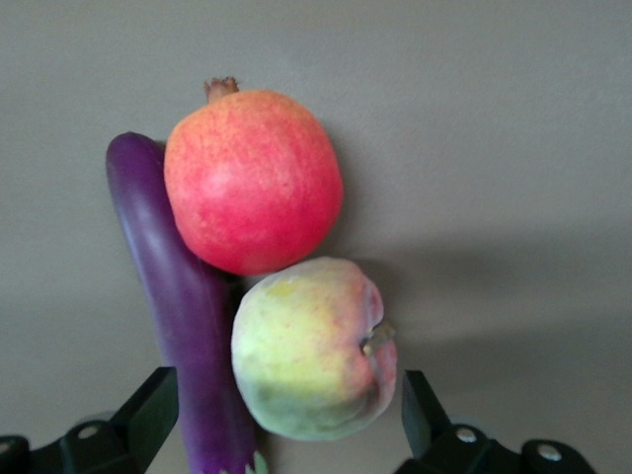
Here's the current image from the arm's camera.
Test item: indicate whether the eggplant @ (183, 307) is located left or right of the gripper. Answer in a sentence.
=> To bring the tool in line with the eggplant @ (183, 307), nudge it left.
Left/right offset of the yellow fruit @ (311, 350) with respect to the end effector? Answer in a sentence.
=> Taken left-right from the claw, the yellow fruit @ (311, 350) is located 0.8 centimetres to the right.
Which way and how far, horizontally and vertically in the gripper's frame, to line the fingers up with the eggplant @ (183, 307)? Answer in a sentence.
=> To center the eggplant @ (183, 307) on the tool axis, the gripper moves 5.1 centimetres to the left and 2.6 centimetres up.
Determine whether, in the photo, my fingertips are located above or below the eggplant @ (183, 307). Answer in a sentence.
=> In the photo, the fingertips are below the eggplant @ (183, 307).
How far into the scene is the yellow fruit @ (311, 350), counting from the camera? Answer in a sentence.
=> Along the camera's viewing axis, the yellow fruit @ (311, 350) is 14.5 centimetres out.
